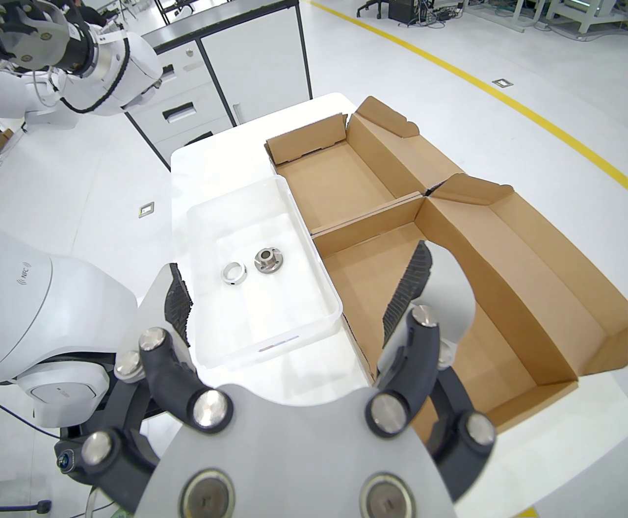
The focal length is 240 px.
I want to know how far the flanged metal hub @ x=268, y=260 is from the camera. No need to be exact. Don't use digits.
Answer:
forty-four centimetres
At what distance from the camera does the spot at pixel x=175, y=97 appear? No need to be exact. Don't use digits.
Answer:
eighty-nine centimetres
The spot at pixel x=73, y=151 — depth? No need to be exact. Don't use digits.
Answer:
two hundred fifty-one centimetres
